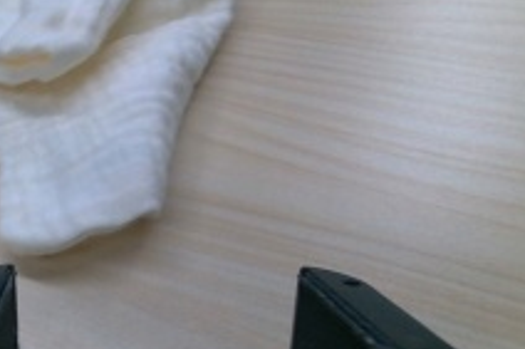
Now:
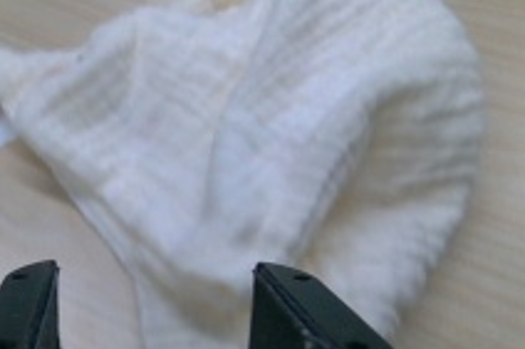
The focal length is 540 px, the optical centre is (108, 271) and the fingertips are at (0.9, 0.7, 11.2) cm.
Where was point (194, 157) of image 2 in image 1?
[13, 4]
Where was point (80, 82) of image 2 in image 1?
out of view
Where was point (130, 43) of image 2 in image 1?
out of view
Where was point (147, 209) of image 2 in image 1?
out of view
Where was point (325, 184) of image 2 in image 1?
out of view
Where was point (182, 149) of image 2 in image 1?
[2, 0]
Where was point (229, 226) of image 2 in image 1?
[40, 13]
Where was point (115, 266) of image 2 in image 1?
out of view
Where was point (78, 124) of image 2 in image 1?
out of view
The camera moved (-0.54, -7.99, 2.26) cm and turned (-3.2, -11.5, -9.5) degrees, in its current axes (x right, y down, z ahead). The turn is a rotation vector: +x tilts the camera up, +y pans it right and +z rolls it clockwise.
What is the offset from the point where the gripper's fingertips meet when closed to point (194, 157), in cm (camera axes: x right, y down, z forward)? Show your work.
Match in image 1: (13, 4)
Lens distortion: small
Without the rotation = (13, 4) rotated by (3.2, 11.5, 9.5) degrees = (169, -36)
Shift in y = -36 − 157 = -193 px
Pixels from centre = -36 − 271 = -307 px
Depth = (focal length × move down − pixels from centre × move ahead) / shift = (540 × (-7.99) − (-307) × 2.26) / (-193) = (-4314.6 − (-693.82)) / (-193) = -3620.78 / (-193) = 18.8 cm
Right of the camera = (x − centre x) × depth / focal length = (194 − 108) × 18.8 / 540 = 3.0 cm
Down from the camera = (y − centre y) × depth / focal length = (157 − 271) × 18.8 / 540 = -4.0 cm
Offset = (right, down, depth) − fingertips = (3.0, -4.0, 18.8) − (0.9, 0.7, 11.2) = (2.1, -4.7, 7.6) cm
If I closed now, would that point be between the fingertips? no
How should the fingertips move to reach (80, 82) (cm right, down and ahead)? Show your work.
Match in image 1: out of view, so can't triangulate
Depth by eye ≈ 21.2 cm
Right of the camera = (x − centre x) × depth / focal length = (80 − 108) × 21.2 / 540 = -1.1 cm
Down from the camera = (y − centre y) × depth / focal length = (82 − 271) × 21.2 / 540 = -7.4 cm
Offset = (right, down, depth) − fingertips = (-1.1, -7.4, 21.2) − (0.9, 0.7, 11.2) = (-2.0, -8.1, 10.0) cm
If I closed now, would that point be between the fingertips? no
